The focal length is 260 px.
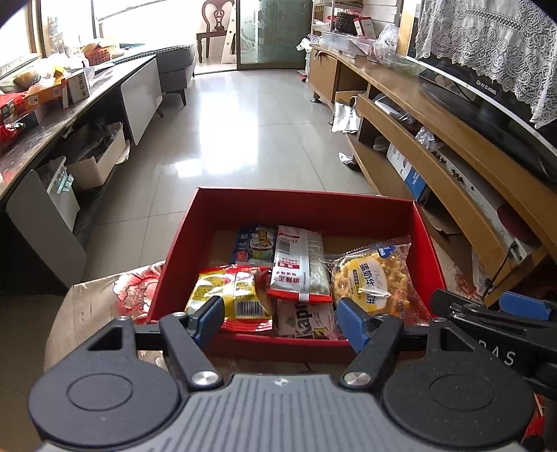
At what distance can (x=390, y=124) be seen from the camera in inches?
22.81

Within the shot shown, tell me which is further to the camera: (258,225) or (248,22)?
(248,22)

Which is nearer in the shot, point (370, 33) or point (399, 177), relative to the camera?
point (399, 177)

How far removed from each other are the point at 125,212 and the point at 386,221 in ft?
2.540

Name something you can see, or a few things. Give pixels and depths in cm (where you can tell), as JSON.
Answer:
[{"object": "dark counter", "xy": [52, 118]}, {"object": "blue packet", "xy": [256, 243], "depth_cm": 30.5}, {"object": "red box", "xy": [303, 200], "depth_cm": 30.6}]

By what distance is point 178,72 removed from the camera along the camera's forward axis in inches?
45.77

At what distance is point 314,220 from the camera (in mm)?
326

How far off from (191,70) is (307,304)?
1739mm

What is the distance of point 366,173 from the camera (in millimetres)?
724

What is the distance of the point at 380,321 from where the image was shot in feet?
0.323

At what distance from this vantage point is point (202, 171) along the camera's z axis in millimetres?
892

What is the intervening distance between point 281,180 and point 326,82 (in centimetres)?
67.0

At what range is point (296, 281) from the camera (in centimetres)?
24.6

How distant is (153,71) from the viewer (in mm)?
969

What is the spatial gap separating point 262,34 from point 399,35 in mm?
1791

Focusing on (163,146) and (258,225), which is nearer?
(258,225)

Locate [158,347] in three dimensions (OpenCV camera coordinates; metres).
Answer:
(-0.048, 0.042, 0.088)

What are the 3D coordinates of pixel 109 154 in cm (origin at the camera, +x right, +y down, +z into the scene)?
(-54.1, -27.6, 65.0)
